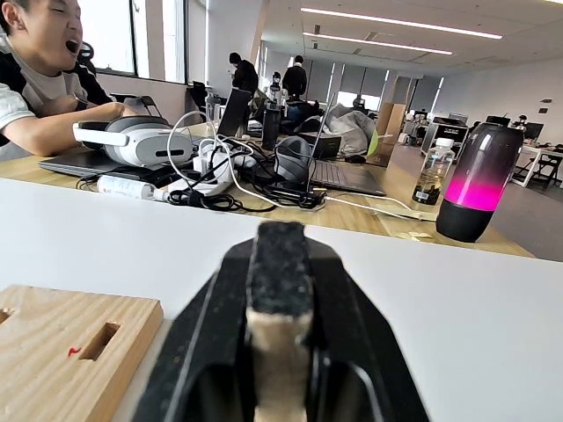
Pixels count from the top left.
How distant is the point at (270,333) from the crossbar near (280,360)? Around 0.8cm.
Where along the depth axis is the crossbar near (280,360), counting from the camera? About 6.4cm from the camera.
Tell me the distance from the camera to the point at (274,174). Roughly 73.9cm from the viewpoint.
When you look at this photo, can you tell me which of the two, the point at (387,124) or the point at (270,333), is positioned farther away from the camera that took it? The point at (387,124) is the more distant one.
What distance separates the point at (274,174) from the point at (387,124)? About 72.3cm apart.
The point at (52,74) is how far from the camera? Its depth is about 82.3cm.
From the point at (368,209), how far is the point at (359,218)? Around 6.7cm, point to point.
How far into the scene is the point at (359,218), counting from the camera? Approximately 59.1cm.
